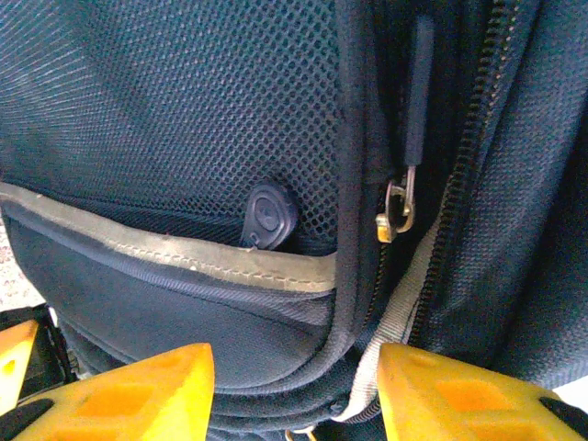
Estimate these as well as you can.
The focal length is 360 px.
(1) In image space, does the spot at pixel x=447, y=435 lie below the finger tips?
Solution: yes
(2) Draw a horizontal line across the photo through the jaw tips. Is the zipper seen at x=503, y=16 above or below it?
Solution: above
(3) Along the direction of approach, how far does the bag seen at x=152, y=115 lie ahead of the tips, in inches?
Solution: 1.5 in
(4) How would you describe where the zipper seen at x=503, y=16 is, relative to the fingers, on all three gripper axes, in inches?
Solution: right by 1.4 in, then up by 3.1 in, then forward by 0.1 in
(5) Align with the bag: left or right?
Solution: left
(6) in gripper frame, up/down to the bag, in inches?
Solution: up by 2.2 in
